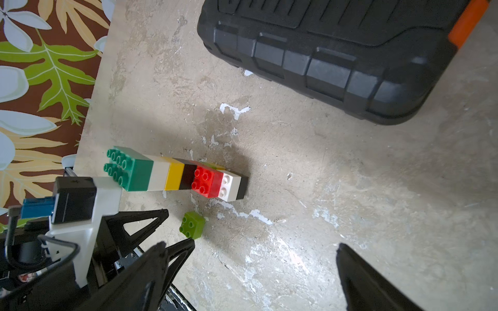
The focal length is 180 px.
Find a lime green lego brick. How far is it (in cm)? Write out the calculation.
Location: (192, 221)
Endpoints: (182, 221), (203, 228)
Span in the image = sqrt((203 - 182)^2 + (228 - 221)^2) = 22 px
Real span: about 3.6 cm
Distance = focal length * real span / span in the image = 180 * 3.6 / 22 = 29.5 cm
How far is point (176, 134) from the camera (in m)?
0.35
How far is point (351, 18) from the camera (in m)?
0.15
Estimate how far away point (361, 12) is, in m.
0.14
